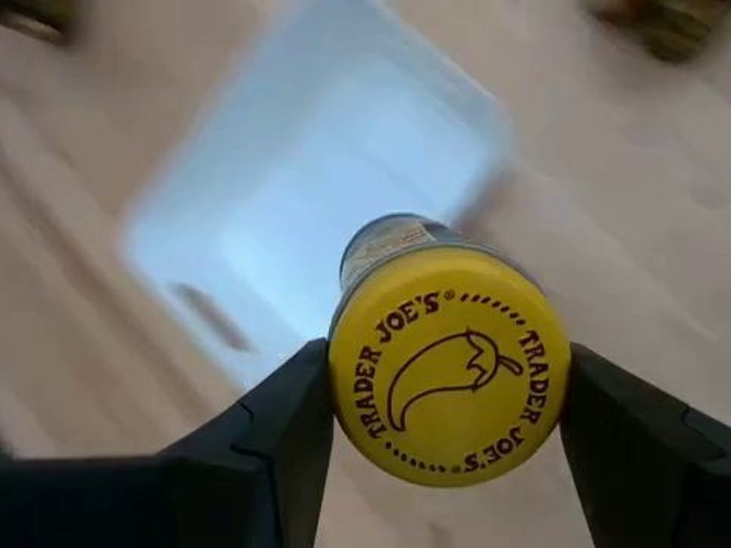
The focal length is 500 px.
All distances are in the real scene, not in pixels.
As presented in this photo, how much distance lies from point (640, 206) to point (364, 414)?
0.248 meters

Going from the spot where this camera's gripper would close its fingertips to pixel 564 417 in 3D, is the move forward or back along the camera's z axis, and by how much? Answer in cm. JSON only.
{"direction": "back", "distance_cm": 1.7}

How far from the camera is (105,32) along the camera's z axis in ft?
1.318

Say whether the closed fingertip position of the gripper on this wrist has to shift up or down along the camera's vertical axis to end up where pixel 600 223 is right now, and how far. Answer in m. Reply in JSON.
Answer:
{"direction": "up", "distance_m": 0.049}

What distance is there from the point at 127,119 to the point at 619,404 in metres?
0.417

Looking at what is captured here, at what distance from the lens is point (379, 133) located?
32.4 cm

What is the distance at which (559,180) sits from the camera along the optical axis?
0.945ft

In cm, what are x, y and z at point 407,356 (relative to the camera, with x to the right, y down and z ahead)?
(0.8, 1.5, 9.1)

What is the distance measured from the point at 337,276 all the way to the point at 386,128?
102mm

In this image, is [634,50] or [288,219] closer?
[634,50]

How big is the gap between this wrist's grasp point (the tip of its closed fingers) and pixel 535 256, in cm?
20.7

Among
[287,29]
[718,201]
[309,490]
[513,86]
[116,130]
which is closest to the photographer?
[309,490]

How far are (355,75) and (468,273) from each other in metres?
0.276

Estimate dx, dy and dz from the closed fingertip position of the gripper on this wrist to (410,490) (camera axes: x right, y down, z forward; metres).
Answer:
(0.011, 0.125, 0.218)

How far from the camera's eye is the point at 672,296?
0.879 feet

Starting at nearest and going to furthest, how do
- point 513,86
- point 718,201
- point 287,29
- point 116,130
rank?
point 718,201 → point 513,86 → point 287,29 → point 116,130

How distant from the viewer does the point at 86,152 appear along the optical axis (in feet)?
1.352

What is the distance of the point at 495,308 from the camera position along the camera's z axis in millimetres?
89

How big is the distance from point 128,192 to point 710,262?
404 millimetres

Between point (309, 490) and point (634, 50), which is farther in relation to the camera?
point (634, 50)

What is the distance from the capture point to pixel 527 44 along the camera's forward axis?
292 millimetres

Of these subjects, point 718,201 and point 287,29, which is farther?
point 287,29

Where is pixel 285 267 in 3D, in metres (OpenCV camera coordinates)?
(-0.055, -0.005, 0.350)

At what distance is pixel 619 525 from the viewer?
0.073 meters

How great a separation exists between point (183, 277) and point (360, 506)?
192mm

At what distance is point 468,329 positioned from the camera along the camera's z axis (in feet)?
0.295

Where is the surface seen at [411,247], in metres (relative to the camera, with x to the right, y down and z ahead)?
(0.009, -0.005, 0.096)
